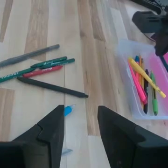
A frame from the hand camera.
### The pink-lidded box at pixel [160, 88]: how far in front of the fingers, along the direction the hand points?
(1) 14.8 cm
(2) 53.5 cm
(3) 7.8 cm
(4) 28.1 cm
4

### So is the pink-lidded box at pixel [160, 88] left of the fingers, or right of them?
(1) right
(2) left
1

